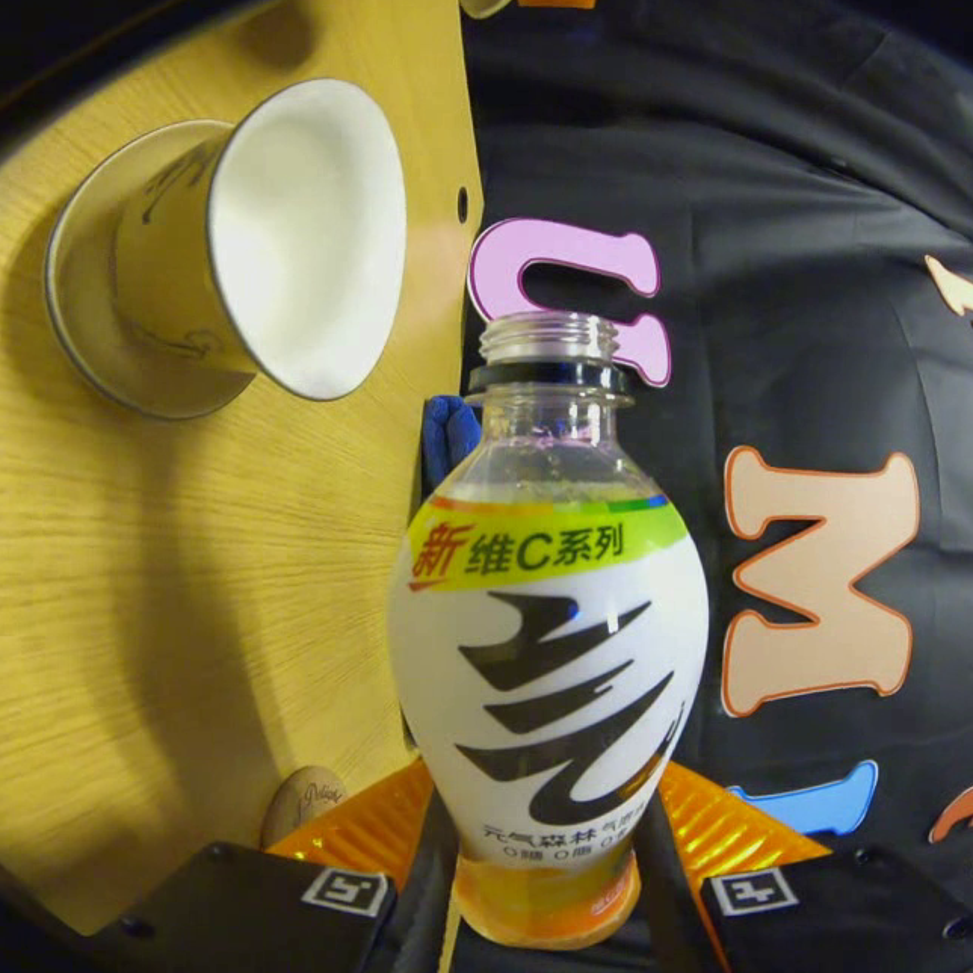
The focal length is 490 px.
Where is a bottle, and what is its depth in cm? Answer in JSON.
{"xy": [549, 585], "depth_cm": 7.3}
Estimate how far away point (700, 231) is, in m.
0.67
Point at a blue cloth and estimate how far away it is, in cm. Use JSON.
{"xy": [449, 431], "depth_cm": 44.0}
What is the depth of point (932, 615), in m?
0.63
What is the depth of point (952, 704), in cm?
62.2
